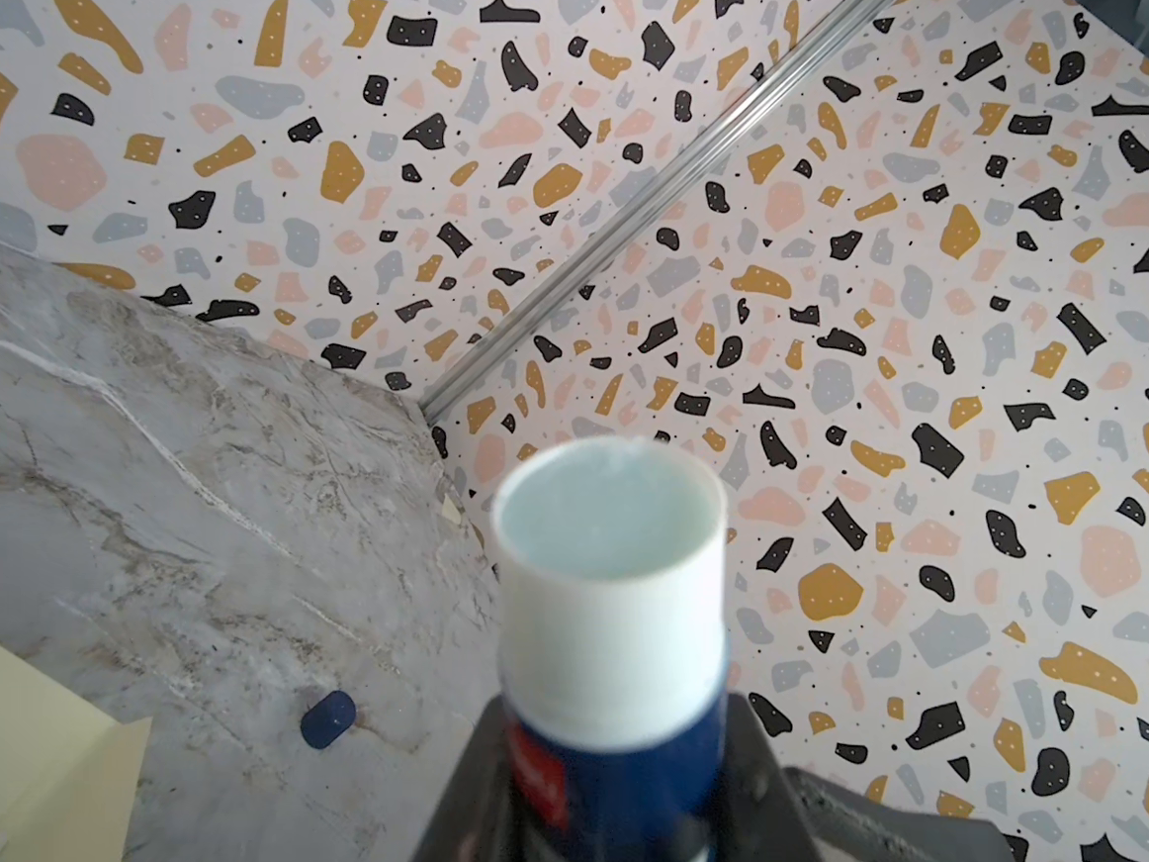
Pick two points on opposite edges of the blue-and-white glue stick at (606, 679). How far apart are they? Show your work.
Physical span ≈ 2.2 cm
Opposite edges: (502, 679), (724, 679)
Apparent span = 724 − 502 = 222 px
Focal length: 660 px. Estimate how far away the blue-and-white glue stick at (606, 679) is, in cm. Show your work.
Distance from the camera = focal length × physical span ÷ apparent span = 660 × 2.2 ÷ 222 = 6.5 cm
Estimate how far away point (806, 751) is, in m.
0.684
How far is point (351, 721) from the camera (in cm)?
45.4
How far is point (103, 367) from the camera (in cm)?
50.0
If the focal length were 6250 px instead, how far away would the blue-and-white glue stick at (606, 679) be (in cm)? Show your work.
Distance from the camera = focal length × physical span ÷ apparent span = 6250 × 2.2 ÷ 222 = 61.9 cm
